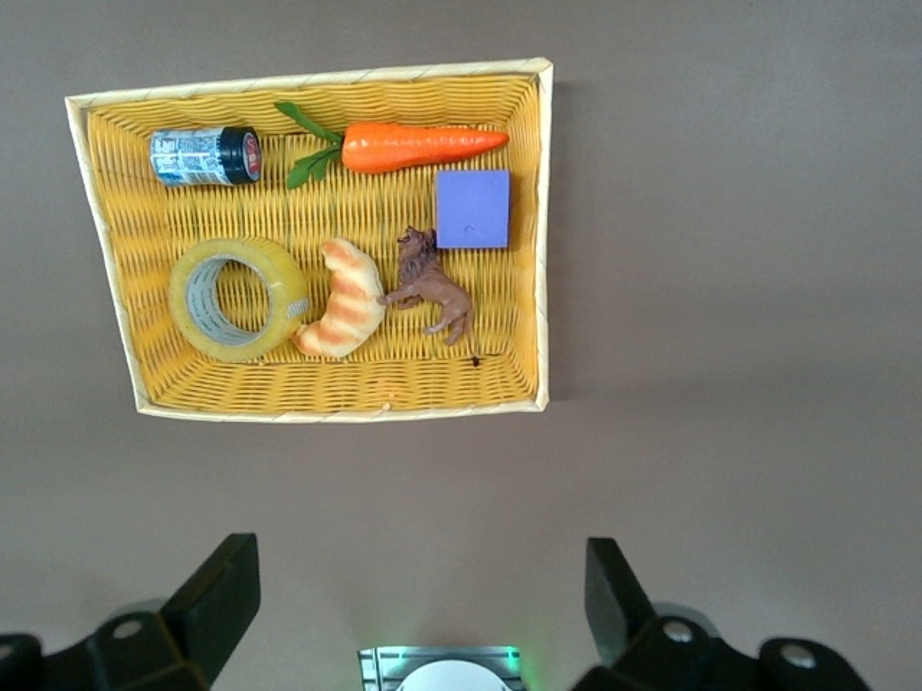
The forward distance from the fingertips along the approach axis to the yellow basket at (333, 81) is 11.8 in.
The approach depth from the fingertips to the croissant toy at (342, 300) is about 14.2 in.
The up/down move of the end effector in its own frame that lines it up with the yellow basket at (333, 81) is 9.3 in up.
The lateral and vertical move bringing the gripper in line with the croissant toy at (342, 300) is 3.9 in to the left and 2.5 in up.
